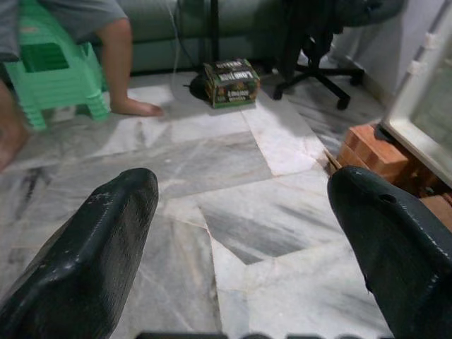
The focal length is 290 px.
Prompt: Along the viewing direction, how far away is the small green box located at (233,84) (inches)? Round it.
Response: The depth is 52 in.

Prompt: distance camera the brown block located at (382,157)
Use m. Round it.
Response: Around 0.91 m.

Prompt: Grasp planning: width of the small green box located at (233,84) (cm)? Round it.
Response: I'd estimate 26 cm.

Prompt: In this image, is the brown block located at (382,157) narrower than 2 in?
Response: No

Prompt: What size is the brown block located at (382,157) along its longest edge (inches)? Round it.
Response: I'd guess 8 in.

